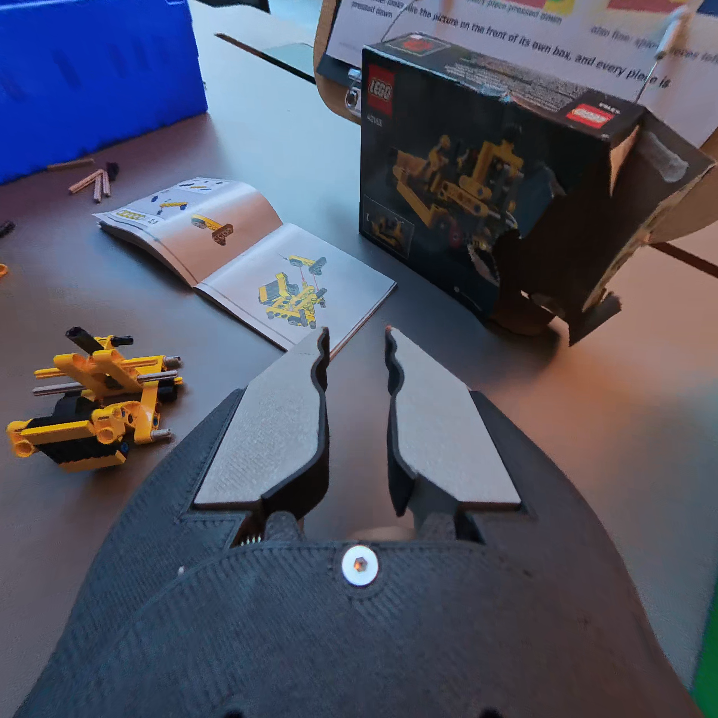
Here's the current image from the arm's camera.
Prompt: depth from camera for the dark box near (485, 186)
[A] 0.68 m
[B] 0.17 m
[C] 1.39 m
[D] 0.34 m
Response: [B] 0.17 m

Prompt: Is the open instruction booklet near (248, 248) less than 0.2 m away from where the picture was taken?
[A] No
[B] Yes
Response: [A] No

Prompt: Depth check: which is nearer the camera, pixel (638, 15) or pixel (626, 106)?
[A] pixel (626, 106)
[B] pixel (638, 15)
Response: [A] pixel (626, 106)

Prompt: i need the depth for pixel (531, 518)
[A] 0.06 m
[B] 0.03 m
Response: [A] 0.06 m

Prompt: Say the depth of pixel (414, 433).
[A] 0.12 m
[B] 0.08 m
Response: [B] 0.08 m

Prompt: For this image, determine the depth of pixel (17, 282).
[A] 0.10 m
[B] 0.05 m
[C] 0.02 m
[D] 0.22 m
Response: [D] 0.22 m

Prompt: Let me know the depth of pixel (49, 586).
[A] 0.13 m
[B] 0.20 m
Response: [A] 0.13 m

